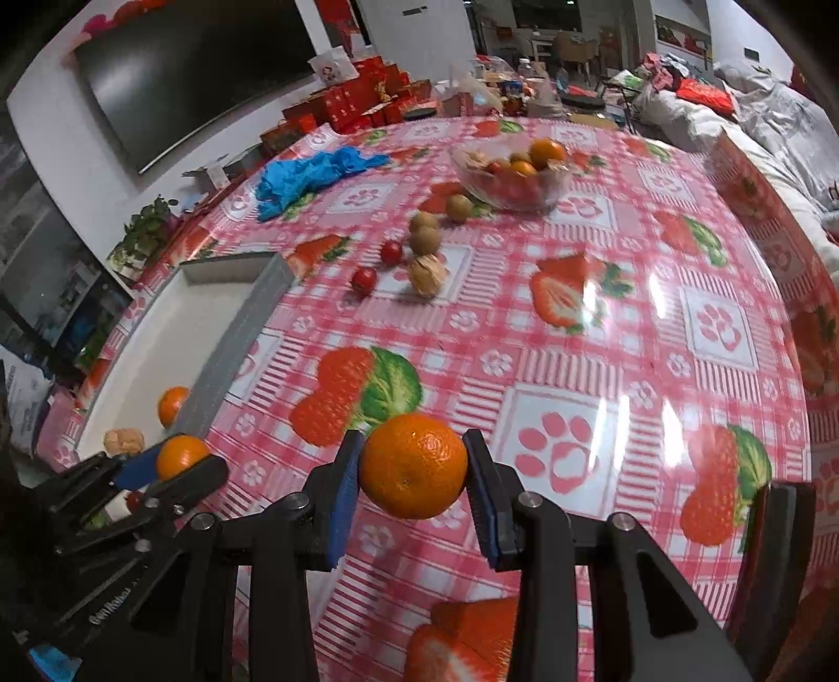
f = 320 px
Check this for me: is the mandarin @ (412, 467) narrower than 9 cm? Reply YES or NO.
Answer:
YES
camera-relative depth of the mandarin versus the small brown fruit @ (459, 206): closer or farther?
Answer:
Closer
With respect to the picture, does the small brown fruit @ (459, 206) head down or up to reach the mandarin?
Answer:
Down
